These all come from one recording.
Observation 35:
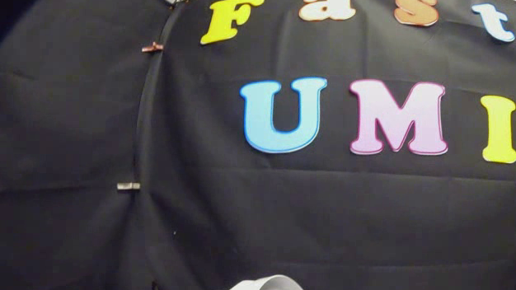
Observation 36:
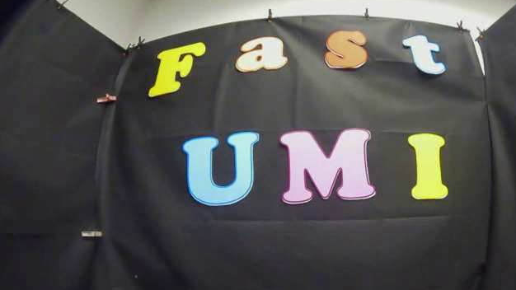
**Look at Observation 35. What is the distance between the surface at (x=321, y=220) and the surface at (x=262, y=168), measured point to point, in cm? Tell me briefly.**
Just about 30.5 cm.

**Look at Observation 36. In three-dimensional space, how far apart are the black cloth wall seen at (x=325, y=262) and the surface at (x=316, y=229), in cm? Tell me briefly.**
About 14.8 cm.

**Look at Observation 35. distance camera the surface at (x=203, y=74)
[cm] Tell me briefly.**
117.3 cm, roughly.

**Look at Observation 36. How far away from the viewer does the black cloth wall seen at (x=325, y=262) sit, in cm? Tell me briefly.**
About 87.2 cm from the camera.

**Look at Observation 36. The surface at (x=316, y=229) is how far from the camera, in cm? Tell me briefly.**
Around 92.1 cm.

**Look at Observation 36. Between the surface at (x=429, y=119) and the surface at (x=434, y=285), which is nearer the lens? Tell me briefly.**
The surface at (x=434, y=285).

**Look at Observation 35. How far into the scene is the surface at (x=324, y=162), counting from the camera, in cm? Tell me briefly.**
Looks like 91.8 cm.

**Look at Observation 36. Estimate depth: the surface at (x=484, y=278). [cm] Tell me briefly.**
70.7 cm.

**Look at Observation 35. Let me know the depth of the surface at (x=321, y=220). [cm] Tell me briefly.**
88.9 cm, roughly.

